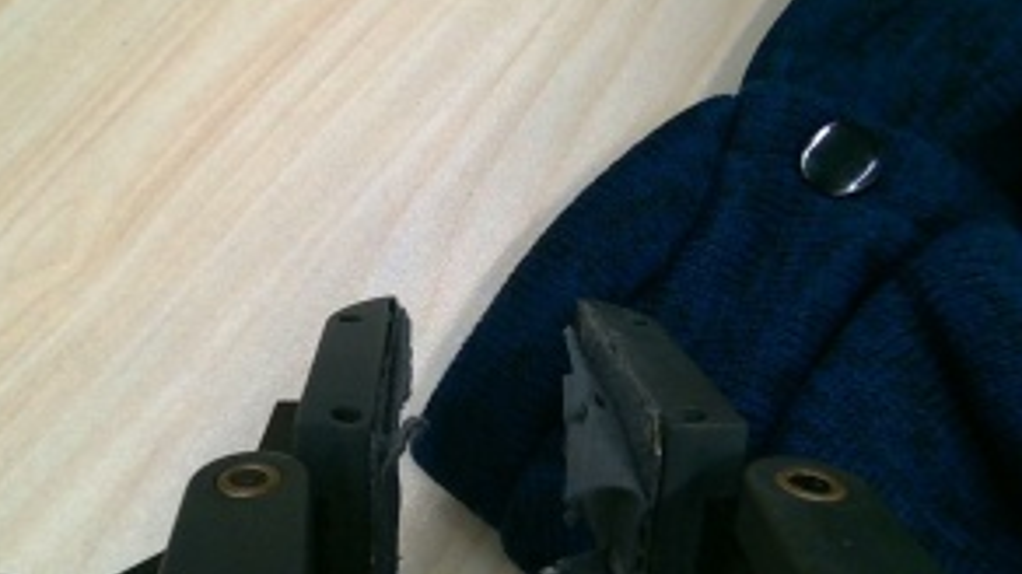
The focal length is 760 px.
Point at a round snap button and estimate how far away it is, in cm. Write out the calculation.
Position in the image: (838, 159)
Edge pixels: (809, 144), (874, 177)
Span in pixels = √((874 - 809)² + (177 - 144)²) = 73 px
Real span ≈ 1.2 cm
Depth = focal length × real span / span in pixels = 760 × 1.2 / 73 = 12.5 cm
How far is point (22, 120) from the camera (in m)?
0.173
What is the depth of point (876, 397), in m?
0.102
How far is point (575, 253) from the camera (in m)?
0.126
